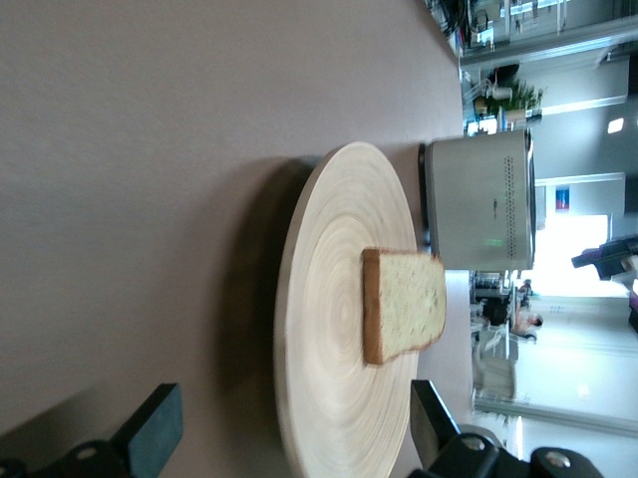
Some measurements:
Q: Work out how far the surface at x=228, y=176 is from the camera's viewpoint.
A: roughly 23.3 cm
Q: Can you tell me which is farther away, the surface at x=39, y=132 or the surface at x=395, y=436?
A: the surface at x=395, y=436
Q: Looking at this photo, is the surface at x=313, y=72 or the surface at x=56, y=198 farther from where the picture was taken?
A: the surface at x=313, y=72
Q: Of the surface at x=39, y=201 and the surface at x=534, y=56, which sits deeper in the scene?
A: the surface at x=534, y=56
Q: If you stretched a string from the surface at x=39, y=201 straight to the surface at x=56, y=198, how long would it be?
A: roughly 0.6 cm
